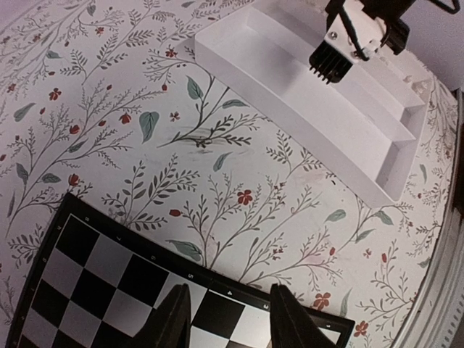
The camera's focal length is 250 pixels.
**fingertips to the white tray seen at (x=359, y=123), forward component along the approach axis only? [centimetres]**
20.1 cm

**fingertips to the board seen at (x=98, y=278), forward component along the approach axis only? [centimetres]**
4.7 cm

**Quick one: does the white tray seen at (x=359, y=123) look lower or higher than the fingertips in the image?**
Higher

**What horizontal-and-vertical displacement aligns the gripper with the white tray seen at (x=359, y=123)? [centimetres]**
Right 15.4 cm / up 2.4 cm

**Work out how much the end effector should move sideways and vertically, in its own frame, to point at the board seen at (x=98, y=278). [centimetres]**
Left 10.3 cm / down 5.9 cm

